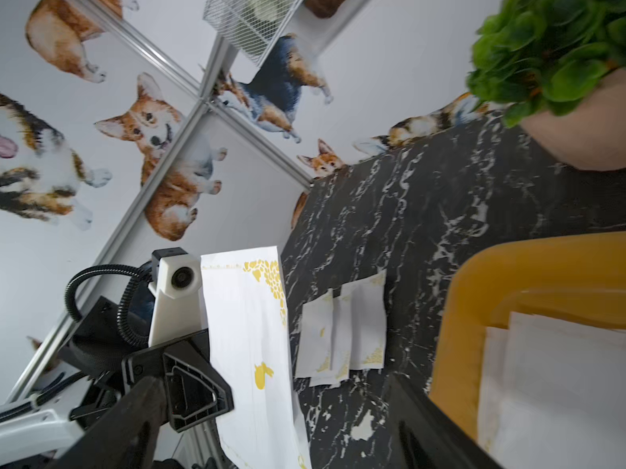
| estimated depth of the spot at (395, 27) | 43.8 cm |
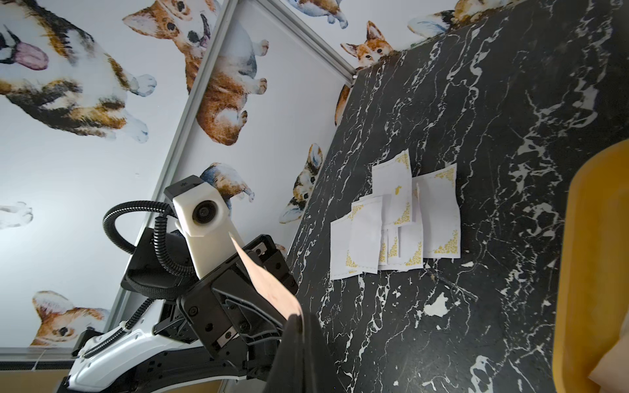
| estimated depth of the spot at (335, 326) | 48.3 cm |
